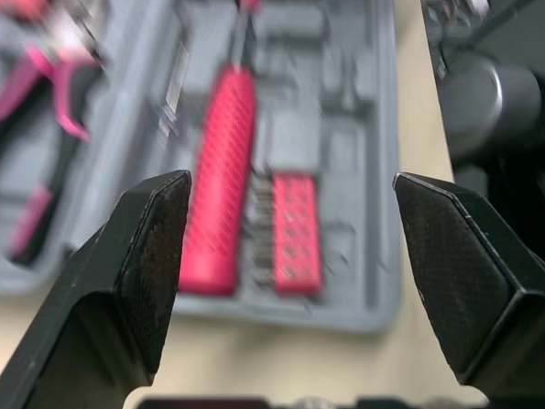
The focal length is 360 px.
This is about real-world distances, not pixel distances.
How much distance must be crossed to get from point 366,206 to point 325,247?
2.5 cm

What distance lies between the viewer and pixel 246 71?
184 mm

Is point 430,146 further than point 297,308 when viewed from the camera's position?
Yes

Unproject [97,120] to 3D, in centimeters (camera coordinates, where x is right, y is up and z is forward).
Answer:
(-8.6, 4.1, 17.6)

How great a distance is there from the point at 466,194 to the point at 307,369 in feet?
0.286

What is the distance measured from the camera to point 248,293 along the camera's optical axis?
0.442 feet

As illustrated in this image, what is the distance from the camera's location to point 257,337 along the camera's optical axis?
0.444ft

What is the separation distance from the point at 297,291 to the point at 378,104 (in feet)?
0.325

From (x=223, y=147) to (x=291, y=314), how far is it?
7.7 cm

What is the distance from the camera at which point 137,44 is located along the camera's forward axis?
19.6cm

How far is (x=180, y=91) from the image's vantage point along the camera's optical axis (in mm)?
180

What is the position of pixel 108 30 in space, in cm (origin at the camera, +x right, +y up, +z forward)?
(-9.4, 10.0, 20.5)

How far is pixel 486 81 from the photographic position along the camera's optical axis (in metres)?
0.320

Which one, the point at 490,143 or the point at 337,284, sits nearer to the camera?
the point at 337,284

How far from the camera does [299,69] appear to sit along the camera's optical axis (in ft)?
0.606

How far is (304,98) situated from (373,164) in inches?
1.91

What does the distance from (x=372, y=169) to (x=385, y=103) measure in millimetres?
38

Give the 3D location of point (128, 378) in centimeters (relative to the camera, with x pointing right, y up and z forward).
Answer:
(-2.6, -3.2, 6.6)

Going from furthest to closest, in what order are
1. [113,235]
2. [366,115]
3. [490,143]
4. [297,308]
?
[490,143]
[366,115]
[297,308]
[113,235]

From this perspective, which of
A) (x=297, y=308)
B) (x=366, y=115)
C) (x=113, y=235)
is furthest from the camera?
(x=366, y=115)

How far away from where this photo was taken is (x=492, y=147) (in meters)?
0.321

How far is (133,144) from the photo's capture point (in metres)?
0.167
